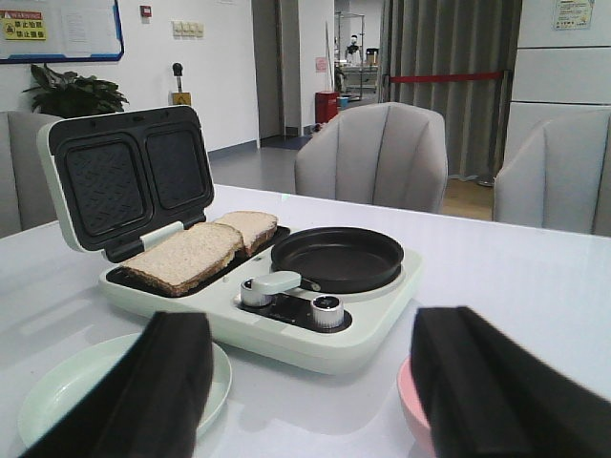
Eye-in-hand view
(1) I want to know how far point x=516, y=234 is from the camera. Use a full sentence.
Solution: The scene depth at point x=516, y=234 is 834 millimeters.
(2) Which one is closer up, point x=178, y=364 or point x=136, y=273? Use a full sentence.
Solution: Depth-wise, of point x=178, y=364 and point x=136, y=273, the nearer is point x=178, y=364.
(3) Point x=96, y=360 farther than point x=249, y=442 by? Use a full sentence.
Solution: Along the optical axis, point x=96, y=360 is offset behind point x=249, y=442 by 101 millimeters.
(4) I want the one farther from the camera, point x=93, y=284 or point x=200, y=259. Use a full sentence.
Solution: Looking at point x=93, y=284 and point x=200, y=259, the one further back is point x=93, y=284.
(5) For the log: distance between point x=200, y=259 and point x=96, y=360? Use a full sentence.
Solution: The direct distance between point x=200, y=259 and point x=96, y=360 works out to 155 millimeters.
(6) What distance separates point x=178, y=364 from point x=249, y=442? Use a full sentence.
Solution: As the crow flies, point x=178, y=364 to point x=249, y=442 is 347 millimeters.
